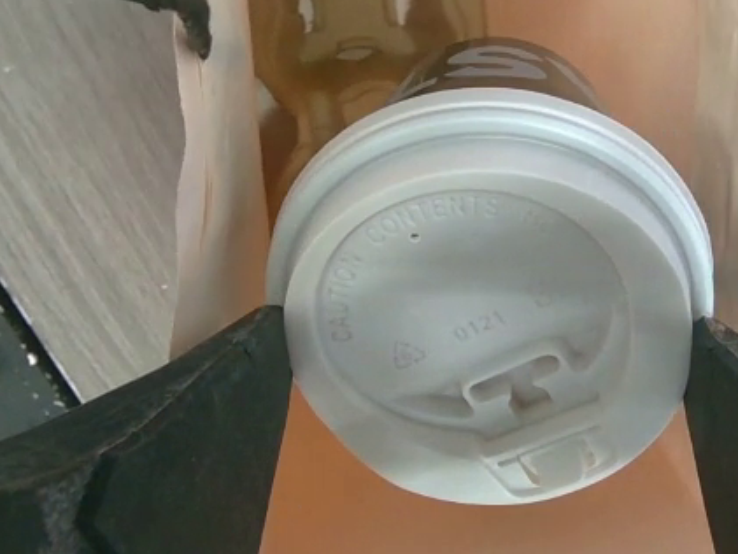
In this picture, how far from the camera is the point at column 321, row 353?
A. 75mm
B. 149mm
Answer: B
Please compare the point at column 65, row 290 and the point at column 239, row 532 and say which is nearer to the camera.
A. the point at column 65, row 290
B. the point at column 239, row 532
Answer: B
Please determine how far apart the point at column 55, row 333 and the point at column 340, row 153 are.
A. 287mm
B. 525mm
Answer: A
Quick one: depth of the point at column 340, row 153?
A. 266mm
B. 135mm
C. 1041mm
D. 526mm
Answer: B
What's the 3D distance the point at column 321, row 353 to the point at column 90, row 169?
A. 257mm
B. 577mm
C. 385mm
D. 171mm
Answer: A
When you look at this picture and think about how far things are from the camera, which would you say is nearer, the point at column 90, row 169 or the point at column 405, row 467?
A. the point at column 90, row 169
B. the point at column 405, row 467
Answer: B
